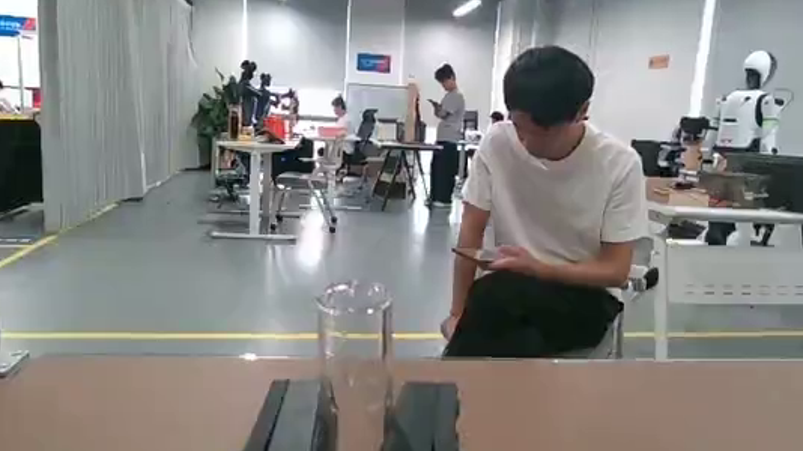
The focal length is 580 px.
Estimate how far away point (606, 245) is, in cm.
144.9
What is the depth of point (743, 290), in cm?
244.1
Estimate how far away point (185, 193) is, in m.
6.23
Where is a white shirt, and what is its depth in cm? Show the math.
Position in the image: (557, 208)
Edges: (463, 190), (644, 197)
Size in pixels = √((644 − 463)² + (197 − 190)²) = 181 px
Physical size ≈ 45.8 cm
Distance = focal length × physical size / size in pixels = 580 × 45.8 / 181 = 146.8 cm
